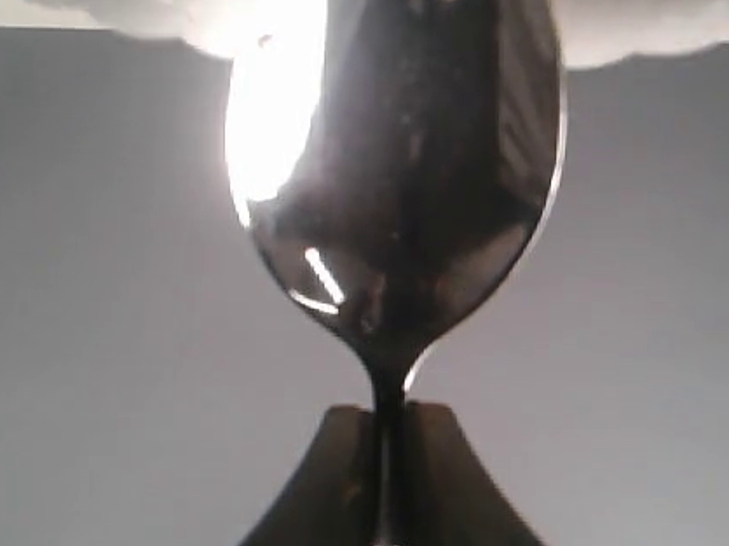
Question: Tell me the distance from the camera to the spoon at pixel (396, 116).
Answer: 104 millimeters

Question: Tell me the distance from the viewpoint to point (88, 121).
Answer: 654 millimeters

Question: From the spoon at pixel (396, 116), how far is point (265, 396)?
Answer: 573 millimeters

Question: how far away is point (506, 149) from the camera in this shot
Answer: 106 millimeters

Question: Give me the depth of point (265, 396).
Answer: 660 millimeters

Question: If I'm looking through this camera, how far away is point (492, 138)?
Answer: 105 millimeters

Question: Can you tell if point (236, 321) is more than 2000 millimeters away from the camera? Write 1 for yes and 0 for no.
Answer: 0

